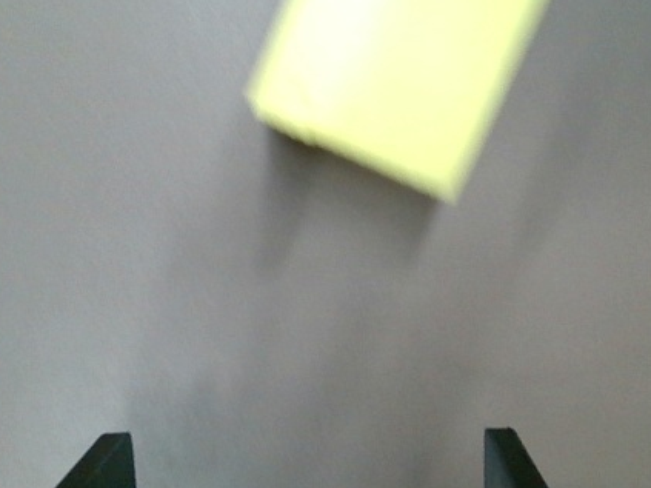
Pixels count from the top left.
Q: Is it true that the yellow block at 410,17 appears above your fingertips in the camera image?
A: Yes.
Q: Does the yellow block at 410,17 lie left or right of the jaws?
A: Right.
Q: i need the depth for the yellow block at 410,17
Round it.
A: Roughly 15 centimetres.
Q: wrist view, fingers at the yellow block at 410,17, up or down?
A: Up.
